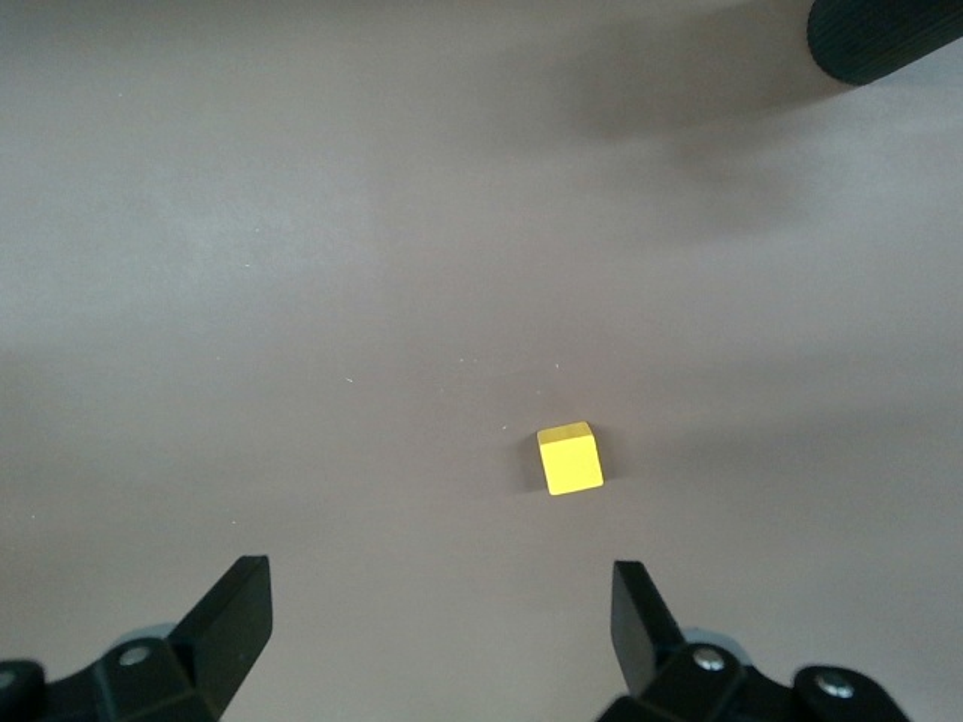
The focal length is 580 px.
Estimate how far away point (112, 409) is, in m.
0.581
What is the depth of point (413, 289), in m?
0.549
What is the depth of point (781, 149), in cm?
51.7
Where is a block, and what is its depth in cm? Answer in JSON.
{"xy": [571, 458], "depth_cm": 51.9}
